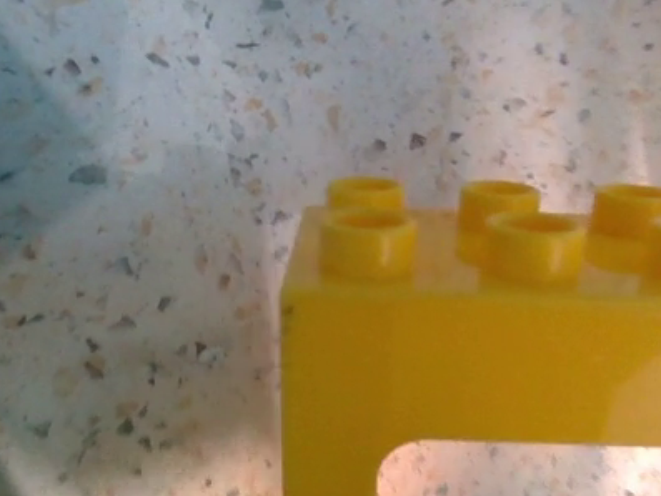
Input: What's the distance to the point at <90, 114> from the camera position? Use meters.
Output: 0.082
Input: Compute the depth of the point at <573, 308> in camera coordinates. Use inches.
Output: 2.3
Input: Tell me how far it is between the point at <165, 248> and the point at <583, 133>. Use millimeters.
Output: 76
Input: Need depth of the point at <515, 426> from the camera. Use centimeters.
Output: 6.2
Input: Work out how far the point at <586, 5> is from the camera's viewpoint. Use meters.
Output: 0.111
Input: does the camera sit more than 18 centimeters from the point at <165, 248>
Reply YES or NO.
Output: NO
